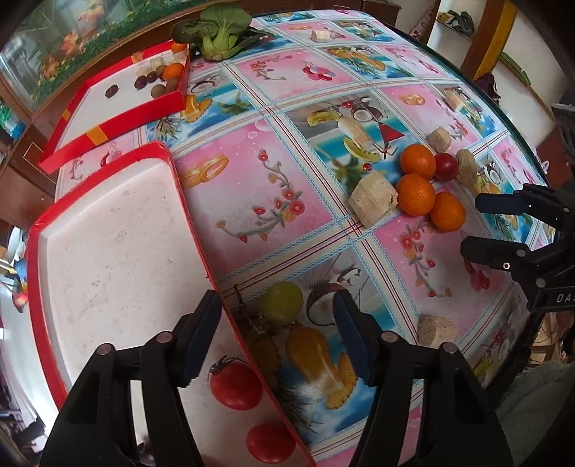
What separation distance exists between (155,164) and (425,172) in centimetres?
24.9

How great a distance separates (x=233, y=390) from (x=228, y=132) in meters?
0.22

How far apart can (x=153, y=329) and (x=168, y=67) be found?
319 mm

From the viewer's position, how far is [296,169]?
18.3 centimetres

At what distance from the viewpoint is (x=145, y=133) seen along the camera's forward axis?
8.34 inches

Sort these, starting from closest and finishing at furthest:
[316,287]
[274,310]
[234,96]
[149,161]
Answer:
[274,310] → [316,287] → [149,161] → [234,96]

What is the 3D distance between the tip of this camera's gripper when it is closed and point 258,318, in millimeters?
29

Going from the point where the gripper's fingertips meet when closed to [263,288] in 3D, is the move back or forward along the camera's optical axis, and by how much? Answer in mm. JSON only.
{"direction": "forward", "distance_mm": 22}

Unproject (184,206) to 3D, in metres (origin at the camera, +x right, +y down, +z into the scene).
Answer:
(-0.064, -0.020, 0.143)

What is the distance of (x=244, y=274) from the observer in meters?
0.16

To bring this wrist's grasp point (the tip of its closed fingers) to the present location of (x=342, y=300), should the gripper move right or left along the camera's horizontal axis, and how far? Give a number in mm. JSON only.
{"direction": "right", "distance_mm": 31}

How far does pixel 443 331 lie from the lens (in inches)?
4.33

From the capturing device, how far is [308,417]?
0.12m

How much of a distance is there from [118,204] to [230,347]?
0.17 metres

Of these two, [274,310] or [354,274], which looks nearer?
[274,310]

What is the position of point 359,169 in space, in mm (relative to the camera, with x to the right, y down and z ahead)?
(74, -59, 181)

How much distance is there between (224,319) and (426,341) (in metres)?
0.15

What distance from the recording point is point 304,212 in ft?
0.56

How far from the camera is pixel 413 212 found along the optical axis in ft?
0.49

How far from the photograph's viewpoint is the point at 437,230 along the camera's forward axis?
0.16 metres

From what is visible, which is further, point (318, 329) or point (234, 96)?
point (234, 96)

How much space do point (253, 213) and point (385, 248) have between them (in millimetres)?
107

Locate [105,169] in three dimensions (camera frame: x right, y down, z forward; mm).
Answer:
(-163, -63, 158)

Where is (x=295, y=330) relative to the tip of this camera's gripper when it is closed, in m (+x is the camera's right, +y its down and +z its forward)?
(0.014, 0.030, 0.011)

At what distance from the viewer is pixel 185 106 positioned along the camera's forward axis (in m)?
0.22

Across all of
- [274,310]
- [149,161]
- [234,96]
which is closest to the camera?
[274,310]

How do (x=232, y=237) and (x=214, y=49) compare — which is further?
(x=214, y=49)
